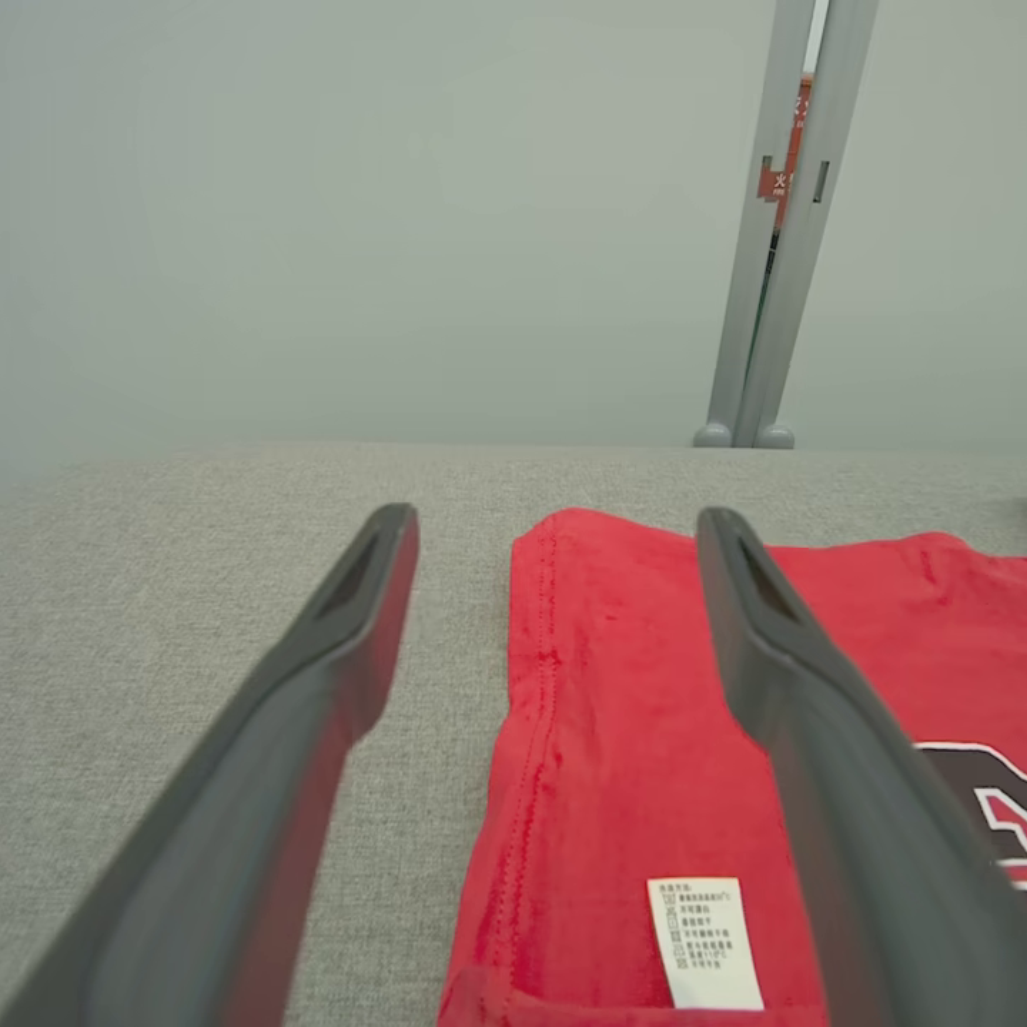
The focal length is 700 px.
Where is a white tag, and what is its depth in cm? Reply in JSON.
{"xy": [696, 903], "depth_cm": 19.2}
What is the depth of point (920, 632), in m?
0.283
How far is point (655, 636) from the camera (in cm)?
26.2
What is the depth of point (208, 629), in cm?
28.5
